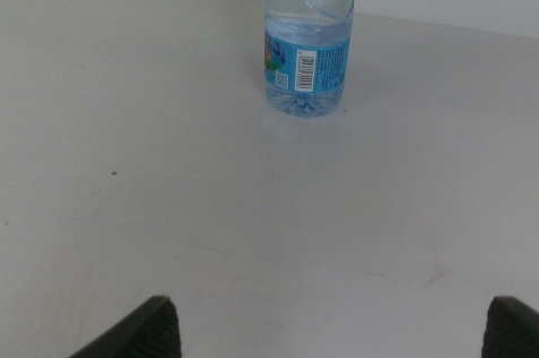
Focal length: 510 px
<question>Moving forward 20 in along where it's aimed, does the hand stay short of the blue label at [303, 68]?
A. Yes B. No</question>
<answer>B</answer>
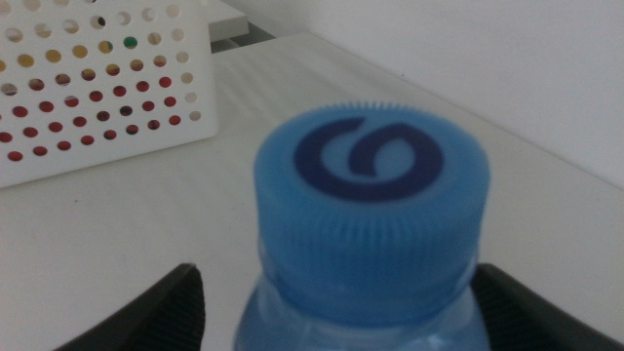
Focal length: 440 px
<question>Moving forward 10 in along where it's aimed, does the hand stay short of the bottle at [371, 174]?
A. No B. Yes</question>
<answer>A</answer>
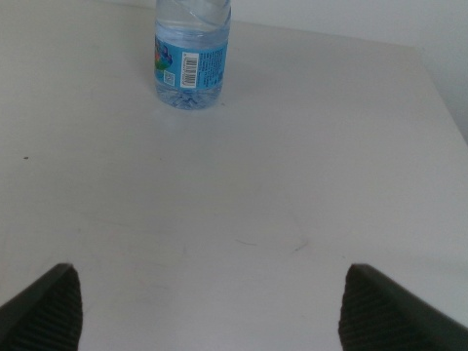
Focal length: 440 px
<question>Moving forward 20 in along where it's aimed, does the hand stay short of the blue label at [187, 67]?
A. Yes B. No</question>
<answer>B</answer>
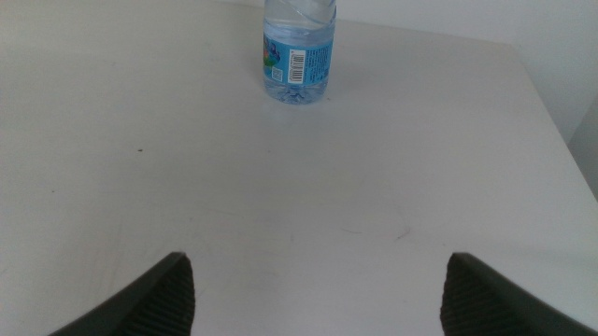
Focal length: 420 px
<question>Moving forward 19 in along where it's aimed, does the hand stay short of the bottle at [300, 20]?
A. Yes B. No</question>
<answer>B</answer>
